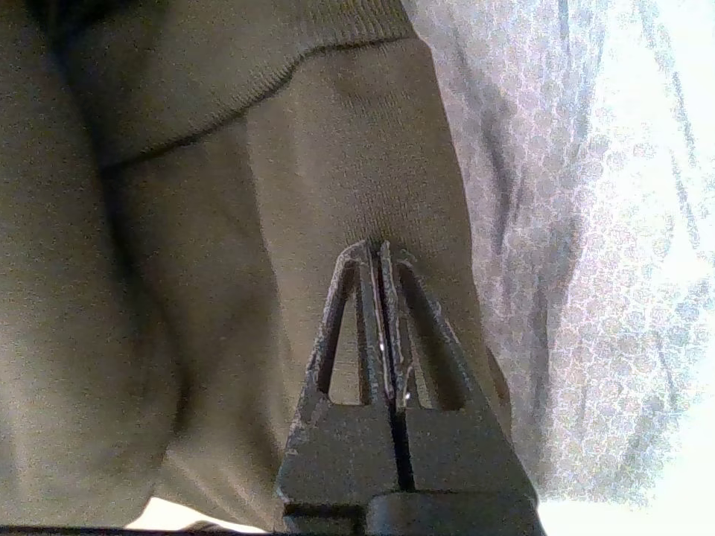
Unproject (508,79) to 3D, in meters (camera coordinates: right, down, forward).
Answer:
(0.049, -0.062, 0.159)

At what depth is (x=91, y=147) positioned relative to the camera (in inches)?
6.45

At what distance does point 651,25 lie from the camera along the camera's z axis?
0.137 metres

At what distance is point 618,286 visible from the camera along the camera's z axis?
164mm

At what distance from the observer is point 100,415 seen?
152mm

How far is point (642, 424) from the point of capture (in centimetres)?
17.6

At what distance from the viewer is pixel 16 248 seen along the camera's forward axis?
0.424 ft

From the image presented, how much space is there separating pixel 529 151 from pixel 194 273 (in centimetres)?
12.6

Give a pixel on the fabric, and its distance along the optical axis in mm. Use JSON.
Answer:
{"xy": [40, 260], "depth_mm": 134}

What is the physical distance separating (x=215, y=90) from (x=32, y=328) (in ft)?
0.300

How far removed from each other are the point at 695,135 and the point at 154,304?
185 millimetres

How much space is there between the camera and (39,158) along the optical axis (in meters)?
0.132

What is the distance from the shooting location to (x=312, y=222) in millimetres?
134

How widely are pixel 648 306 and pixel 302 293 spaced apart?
0.115 meters

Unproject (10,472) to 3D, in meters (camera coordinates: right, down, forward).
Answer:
(-0.126, 0.074, 0.164)
